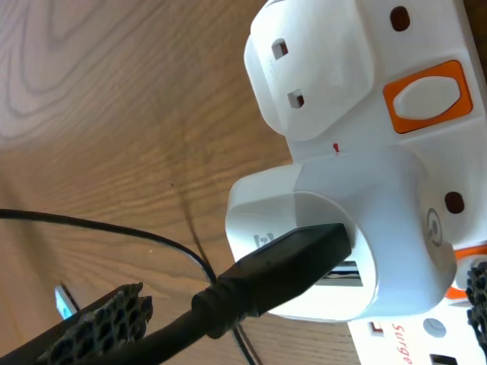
Give the along-axis distance from the fingertip plane to the stiff orange switch located at (429, 98). Answer in inches. Round it. Digits only.
Answer:
1
I want to point straight at the stiff orange switch located at (429, 98). In my camera view, up or down?
Answer:
up
Which direction, left or right, aligns the end effector with the stiff orange switch located at (429, 98)?
Answer:
right
